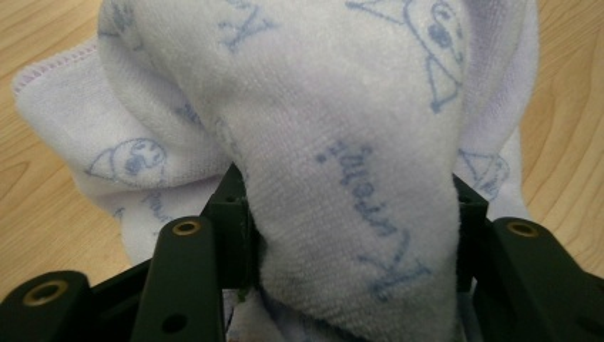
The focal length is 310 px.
Does the towel located at (x=342, y=143) fall at a range of less than 5cm from the camera? Answer in JSON.

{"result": false}

For this image, is the camera closer to the point at (x=66, y=250) or not, when compared with the point at (x=449, y=215)? Answer in JSON.

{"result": false}

what is distance of the point at (x=190, y=228) to the camera
Answer in cm. Answer in JSON.

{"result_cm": 7.4}

Tell me the distance from the viewpoint to the point at (x=46, y=217). Answer in cm. Answer in JSON.

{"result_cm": 15.0}

For this image, determine the depth of the point at (x=539, y=298). Answer in cm. Answer in JSON.

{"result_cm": 5.1}

